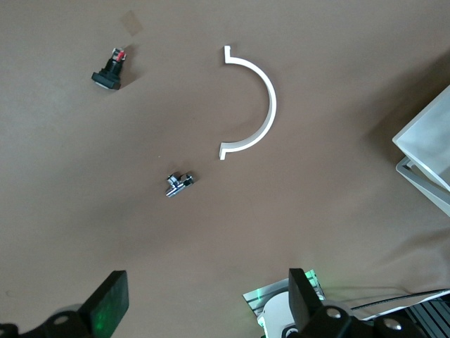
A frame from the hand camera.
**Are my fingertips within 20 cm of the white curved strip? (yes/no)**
no

